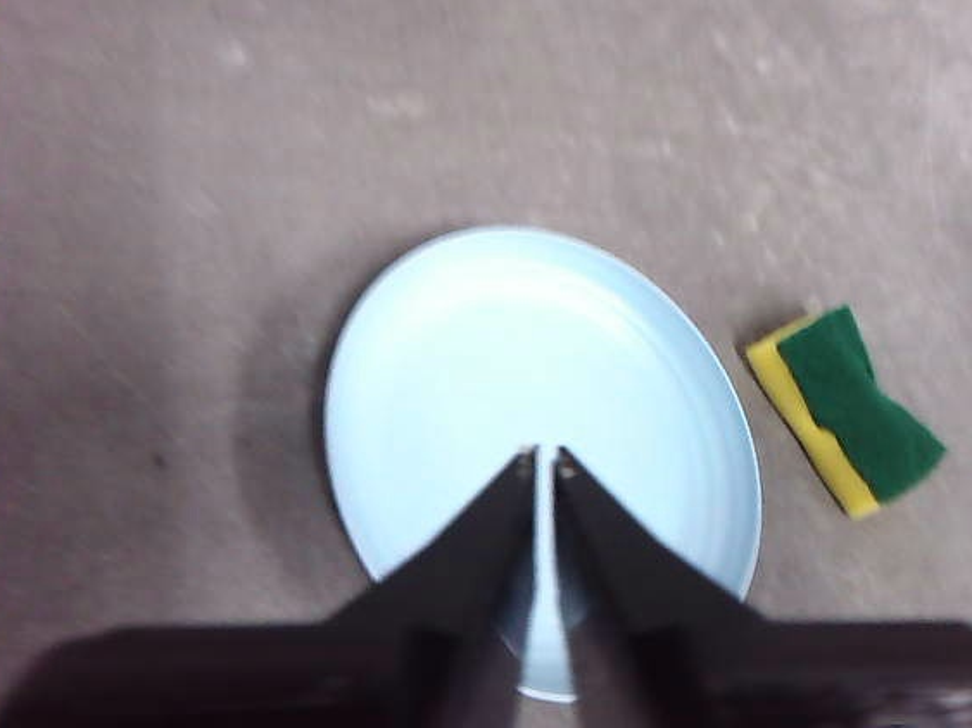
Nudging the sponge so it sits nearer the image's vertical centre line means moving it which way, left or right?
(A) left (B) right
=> A
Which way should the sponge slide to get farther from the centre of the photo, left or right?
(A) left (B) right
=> B
